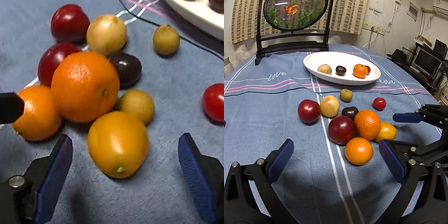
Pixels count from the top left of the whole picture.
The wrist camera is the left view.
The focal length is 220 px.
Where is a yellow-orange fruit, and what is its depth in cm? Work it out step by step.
Pixel: (117, 143)
Endpoints: (109, 112), (128, 177)
Span in the image = √((128 − 109)² + (177 − 112)²) = 68 px
Real span ≈ 3.9 cm
Depth = focal length × real span / span in the image = 220 × 3.9 / 68 = 12.6 cm
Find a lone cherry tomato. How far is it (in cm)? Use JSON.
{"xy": [221, 102], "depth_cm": 14.8}
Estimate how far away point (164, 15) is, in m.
0.243
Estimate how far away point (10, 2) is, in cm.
27.0
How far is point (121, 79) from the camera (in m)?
0.170
